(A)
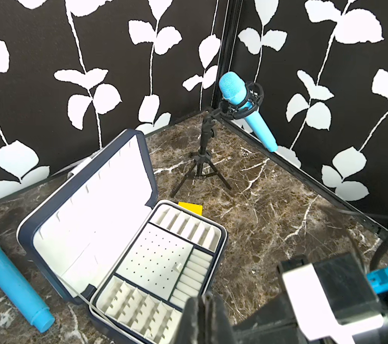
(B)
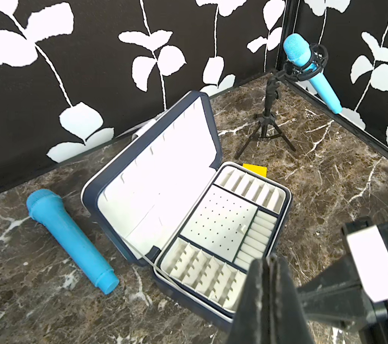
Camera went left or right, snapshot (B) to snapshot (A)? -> right
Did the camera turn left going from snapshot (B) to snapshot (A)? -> no
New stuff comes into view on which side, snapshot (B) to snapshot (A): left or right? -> right
